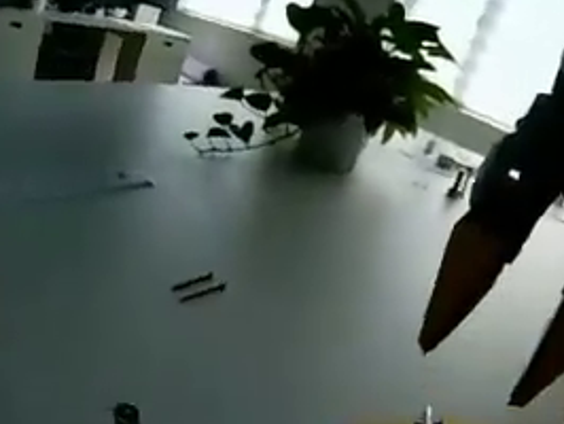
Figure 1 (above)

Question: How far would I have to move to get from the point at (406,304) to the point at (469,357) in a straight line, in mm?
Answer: 100 mm

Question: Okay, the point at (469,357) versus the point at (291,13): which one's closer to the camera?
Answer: The point at (469,357)

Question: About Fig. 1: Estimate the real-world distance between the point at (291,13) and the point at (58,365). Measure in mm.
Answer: 800 mm

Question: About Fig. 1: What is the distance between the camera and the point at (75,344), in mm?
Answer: 310 mm

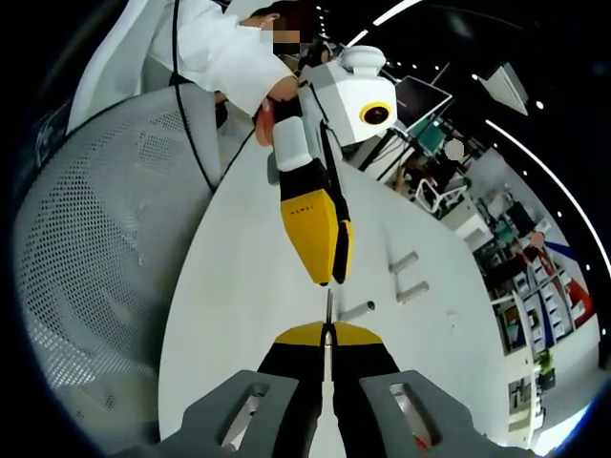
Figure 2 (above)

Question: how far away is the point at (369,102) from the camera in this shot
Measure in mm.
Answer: 131 mm

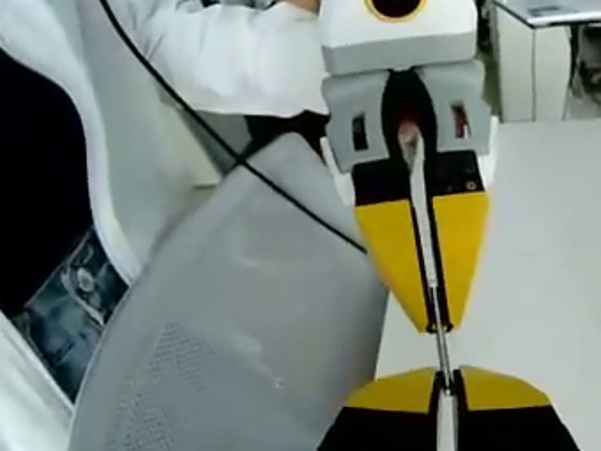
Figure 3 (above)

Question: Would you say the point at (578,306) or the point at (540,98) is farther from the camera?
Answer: The point at (540,98)

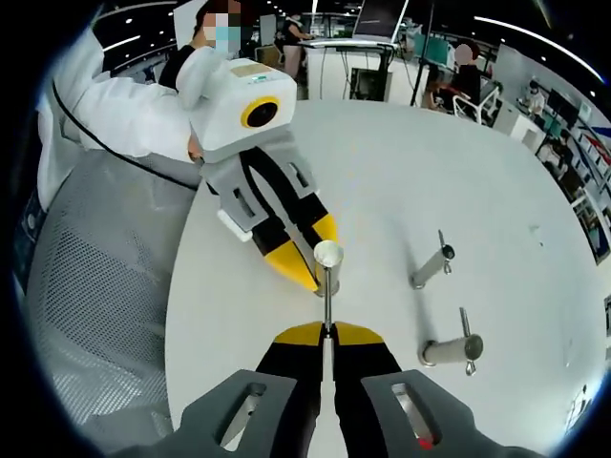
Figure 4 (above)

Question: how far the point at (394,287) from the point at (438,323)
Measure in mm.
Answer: 61 mm

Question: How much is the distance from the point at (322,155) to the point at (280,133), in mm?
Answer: 155 mm

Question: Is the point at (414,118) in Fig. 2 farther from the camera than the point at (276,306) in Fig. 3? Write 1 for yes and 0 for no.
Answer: 1

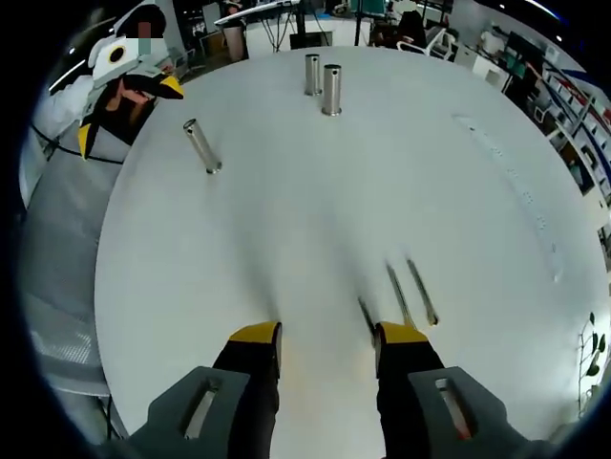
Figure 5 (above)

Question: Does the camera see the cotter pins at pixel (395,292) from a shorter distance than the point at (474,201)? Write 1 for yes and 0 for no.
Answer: 1

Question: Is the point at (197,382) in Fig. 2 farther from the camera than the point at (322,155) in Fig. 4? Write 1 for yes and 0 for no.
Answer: 0

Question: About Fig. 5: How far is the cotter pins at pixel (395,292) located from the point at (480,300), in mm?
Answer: 84 mm

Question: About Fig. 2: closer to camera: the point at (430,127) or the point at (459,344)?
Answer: The point at (459,344)

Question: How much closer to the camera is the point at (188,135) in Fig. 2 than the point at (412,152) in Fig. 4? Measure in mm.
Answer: 113 mm

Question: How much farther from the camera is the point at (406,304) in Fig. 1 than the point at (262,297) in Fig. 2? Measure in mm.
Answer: 260 mm

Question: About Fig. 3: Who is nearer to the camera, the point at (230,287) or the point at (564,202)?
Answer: The point at (230,287)

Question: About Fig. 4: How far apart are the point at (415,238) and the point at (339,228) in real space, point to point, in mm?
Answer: 89 mm

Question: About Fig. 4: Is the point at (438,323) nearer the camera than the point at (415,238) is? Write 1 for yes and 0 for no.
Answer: 1

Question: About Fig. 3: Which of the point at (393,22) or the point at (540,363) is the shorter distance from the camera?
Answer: The point at (393,22)

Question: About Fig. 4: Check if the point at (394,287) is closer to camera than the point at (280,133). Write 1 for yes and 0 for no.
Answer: 0

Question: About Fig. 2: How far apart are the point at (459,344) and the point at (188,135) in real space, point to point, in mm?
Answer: 707 mm

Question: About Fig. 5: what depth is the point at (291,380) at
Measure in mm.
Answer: 108 mm

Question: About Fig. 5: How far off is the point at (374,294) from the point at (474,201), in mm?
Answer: 151 mm

